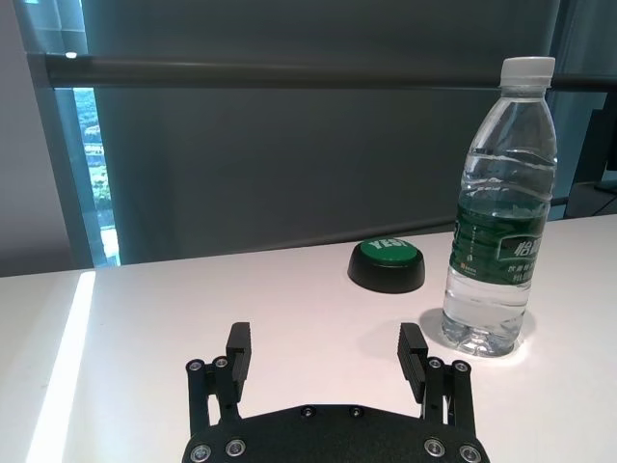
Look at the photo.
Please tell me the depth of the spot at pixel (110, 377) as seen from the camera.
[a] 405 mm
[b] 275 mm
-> [b] 275 mm
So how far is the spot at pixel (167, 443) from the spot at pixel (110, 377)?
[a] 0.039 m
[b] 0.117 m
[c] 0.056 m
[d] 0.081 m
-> [d] 0.081 m
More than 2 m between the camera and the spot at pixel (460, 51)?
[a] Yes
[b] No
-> [b] No
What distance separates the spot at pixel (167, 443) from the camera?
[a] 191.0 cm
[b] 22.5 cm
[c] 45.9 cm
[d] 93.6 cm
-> [b] 22.5 cm
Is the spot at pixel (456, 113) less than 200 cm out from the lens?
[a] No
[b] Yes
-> [b] Yes
